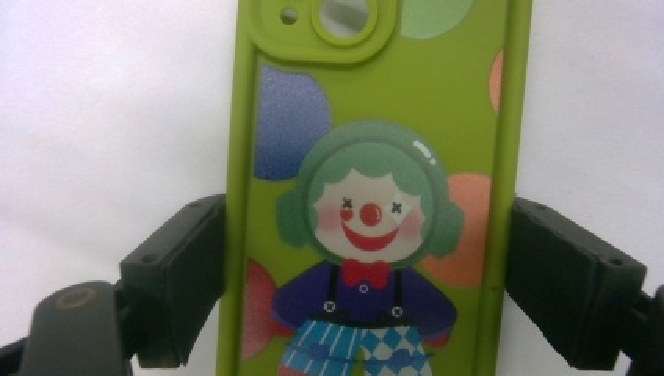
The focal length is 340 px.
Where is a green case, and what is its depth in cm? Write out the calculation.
Location: (379, 83)
Opposite edges: (229, 179), (512, 195)
Span in pixels = sqrt((512 - 229)^2 + (195 - 179)^2) = 283 px
True span ≈ 6.8 cm
Depth = focal length * true span / span in pixels = 340 * 6.8 / 283 = 8.2 cm
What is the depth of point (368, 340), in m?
0.08
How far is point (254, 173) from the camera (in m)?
0.08
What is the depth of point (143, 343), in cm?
5.9
